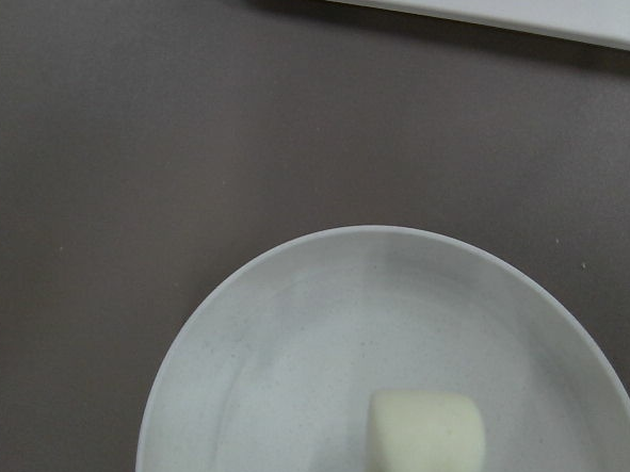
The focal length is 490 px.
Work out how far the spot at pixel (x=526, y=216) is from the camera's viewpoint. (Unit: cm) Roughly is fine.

The depth is 23cm.

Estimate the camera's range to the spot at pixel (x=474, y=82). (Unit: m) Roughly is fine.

Estimated at 0.25m.

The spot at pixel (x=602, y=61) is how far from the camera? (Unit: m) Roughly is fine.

0.23m from the camera.

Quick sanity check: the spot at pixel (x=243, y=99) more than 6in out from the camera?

yes

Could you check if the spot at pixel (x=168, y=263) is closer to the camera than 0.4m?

yes

